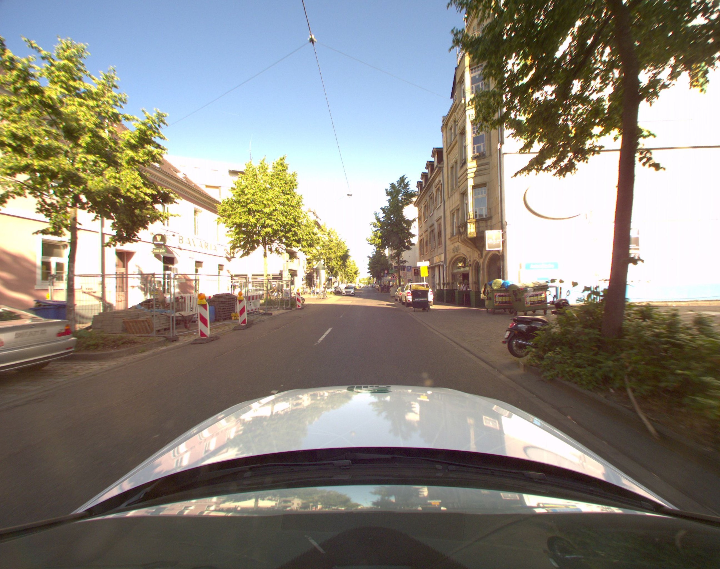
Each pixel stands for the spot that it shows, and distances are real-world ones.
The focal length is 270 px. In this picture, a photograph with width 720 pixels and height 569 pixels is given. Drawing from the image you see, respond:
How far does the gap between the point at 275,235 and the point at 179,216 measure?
10.7m

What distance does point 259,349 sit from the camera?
6765mm

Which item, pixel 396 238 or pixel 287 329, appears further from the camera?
pixel 396 238

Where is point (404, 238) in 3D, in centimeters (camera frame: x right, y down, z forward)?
(391, -437, 2674)

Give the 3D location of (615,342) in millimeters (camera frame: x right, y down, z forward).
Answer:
(3534, 830, 3796)

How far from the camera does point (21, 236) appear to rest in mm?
9736

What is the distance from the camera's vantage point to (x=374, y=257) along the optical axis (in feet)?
262

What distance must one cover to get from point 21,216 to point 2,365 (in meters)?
9.45

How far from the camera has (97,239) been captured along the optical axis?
12.4 m

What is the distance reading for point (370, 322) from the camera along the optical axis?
11.2 m

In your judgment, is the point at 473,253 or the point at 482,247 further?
the point at 473,253

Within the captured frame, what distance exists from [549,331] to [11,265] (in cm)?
1635

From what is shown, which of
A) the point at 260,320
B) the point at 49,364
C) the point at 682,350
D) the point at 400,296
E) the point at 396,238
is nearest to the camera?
the point at 682,350

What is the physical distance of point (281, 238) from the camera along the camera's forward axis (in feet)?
66.8

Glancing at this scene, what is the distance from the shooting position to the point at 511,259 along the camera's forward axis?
45.3 feet

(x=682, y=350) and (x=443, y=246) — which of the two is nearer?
(x=682, y=350)

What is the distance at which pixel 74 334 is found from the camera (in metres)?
5.31

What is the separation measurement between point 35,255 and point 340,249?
36.8m

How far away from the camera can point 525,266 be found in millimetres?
13499

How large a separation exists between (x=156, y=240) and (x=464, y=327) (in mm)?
16939

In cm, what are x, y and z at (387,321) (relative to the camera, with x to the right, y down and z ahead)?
(97, 163, 1142)

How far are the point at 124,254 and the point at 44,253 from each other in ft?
13.5

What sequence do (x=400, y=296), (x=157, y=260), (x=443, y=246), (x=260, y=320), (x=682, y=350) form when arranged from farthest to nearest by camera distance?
(x=443, y=246), (x=400, y=296), (x=157, y=260), (x=260, y=320), (x=682, y=350)
